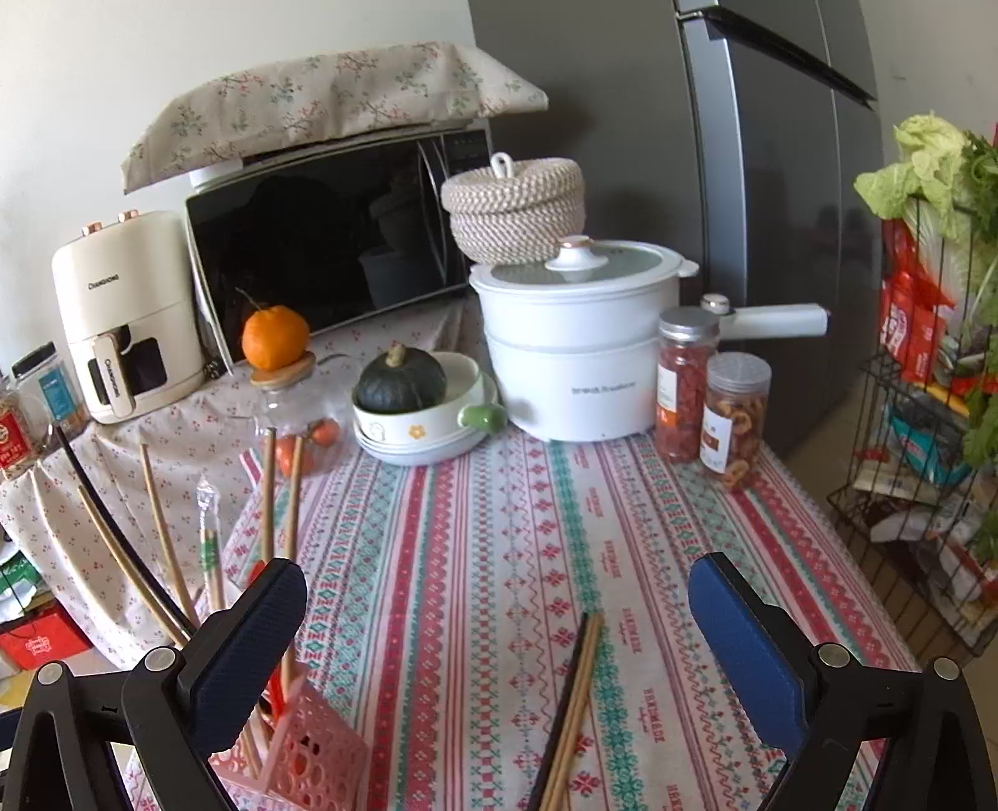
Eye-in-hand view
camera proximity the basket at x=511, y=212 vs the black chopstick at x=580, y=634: The black chopstick
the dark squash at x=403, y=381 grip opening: 9.6 cm
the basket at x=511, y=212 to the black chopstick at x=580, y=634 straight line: 40.5 cm
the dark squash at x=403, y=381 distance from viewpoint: 48.3 cm
